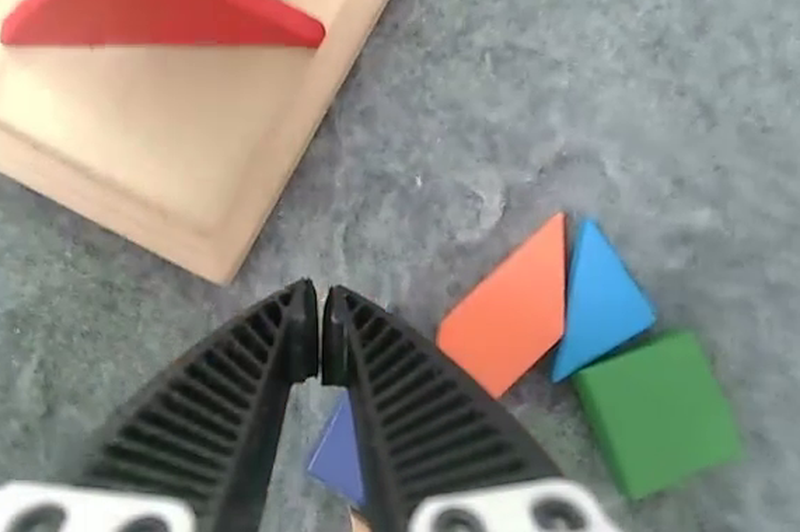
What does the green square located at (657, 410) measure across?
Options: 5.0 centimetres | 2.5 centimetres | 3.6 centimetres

3.6 centimetres

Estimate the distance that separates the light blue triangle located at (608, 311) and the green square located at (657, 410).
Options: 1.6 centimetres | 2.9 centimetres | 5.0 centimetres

2.9 centimetres

